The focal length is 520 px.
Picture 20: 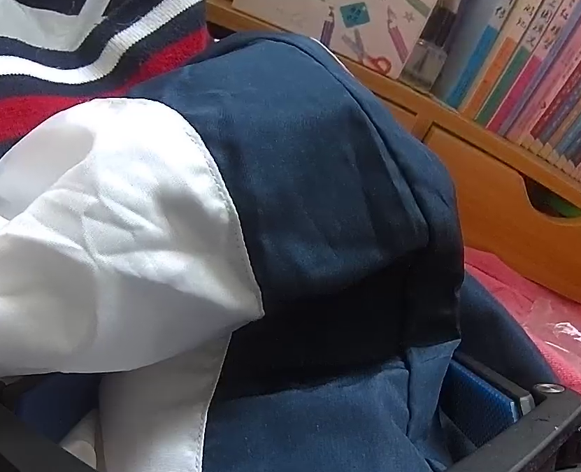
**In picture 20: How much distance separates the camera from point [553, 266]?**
around 374 mm

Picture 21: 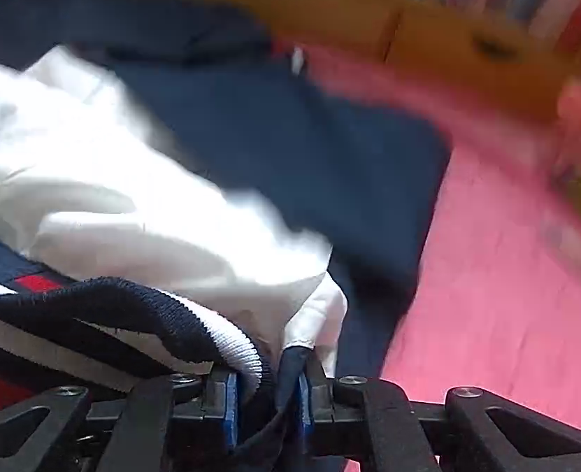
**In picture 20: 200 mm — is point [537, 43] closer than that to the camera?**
no

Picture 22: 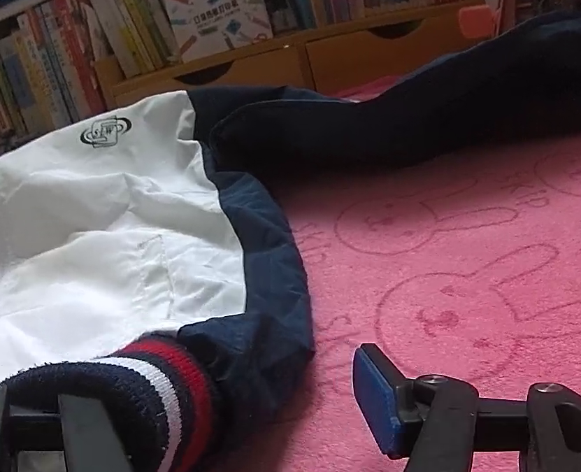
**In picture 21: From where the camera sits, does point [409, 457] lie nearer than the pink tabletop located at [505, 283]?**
yes

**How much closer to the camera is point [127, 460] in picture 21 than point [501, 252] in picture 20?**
300 mm

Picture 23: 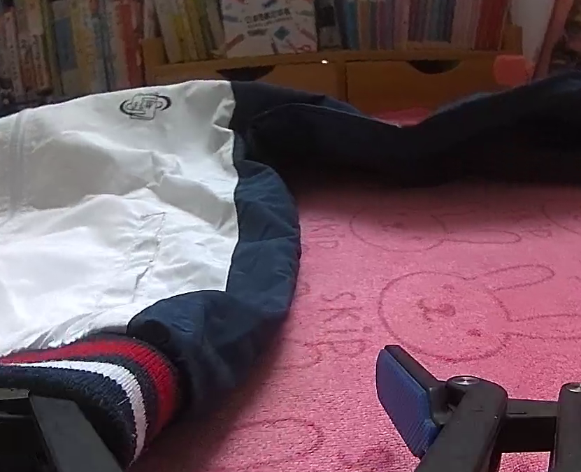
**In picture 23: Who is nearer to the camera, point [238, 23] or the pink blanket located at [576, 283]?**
the pink blanket located at [576, 283]

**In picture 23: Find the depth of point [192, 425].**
around 173 mm

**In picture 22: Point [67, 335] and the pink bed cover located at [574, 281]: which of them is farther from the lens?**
point [67, 335]

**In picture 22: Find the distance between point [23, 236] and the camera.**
around 358 mm

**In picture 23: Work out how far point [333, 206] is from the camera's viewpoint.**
around 367 mm

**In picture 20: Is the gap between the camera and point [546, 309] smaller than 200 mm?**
no

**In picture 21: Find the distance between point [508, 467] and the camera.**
around 64 mm

